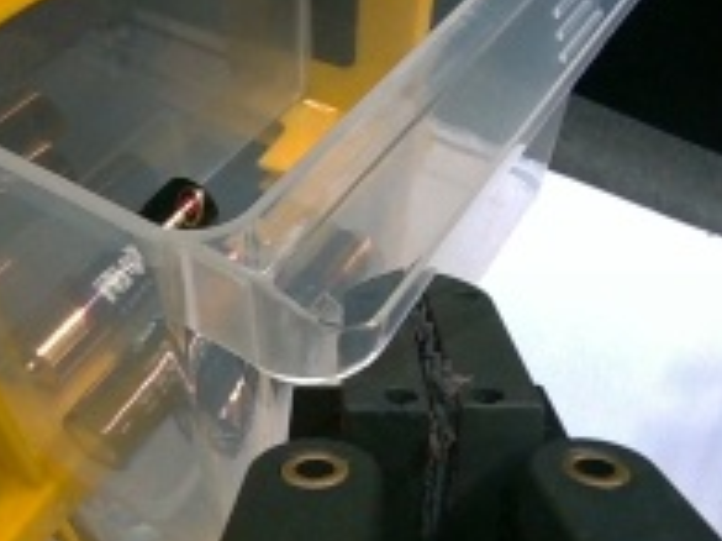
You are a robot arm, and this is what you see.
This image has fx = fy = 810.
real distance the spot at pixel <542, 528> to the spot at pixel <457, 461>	0.5 inches
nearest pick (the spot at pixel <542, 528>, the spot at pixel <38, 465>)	the spot at pixel <542, 528>
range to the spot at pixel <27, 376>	4.3 inches
